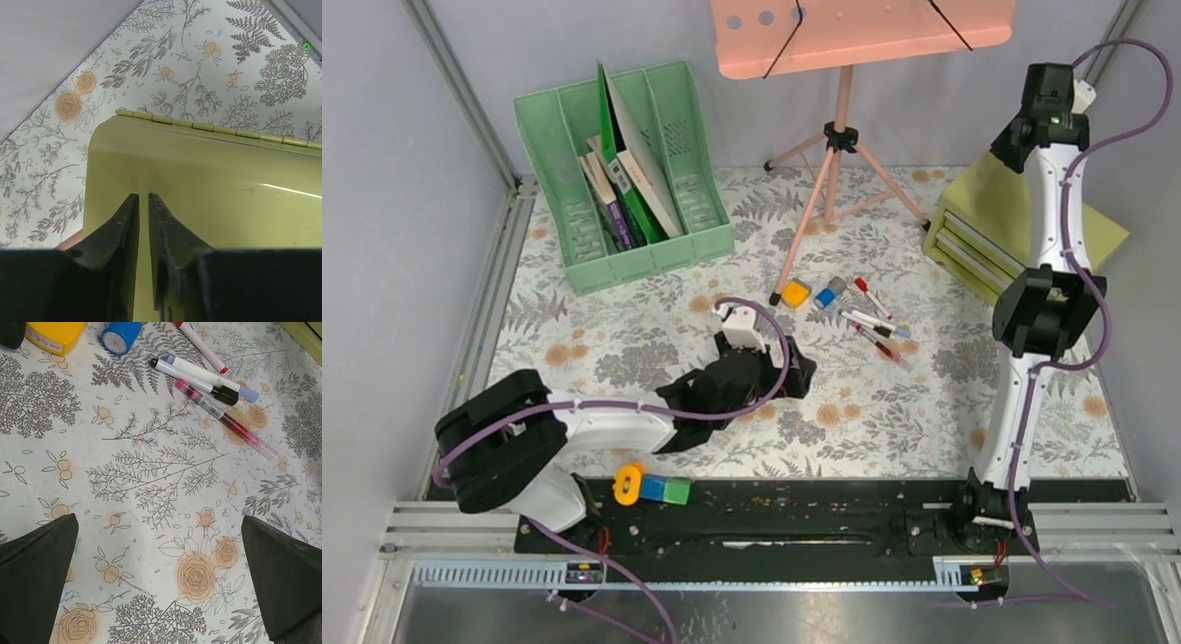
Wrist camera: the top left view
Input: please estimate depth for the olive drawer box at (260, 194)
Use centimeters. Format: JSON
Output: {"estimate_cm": 14.0}
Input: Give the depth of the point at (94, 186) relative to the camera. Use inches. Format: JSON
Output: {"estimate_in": 6.4}
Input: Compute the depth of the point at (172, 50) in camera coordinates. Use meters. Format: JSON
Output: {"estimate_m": 0.348}
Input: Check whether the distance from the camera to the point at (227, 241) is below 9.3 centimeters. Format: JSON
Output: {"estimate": false}
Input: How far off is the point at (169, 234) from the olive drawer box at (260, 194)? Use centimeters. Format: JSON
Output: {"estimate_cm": 6.6}
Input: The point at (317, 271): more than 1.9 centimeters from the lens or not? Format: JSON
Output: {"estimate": true}
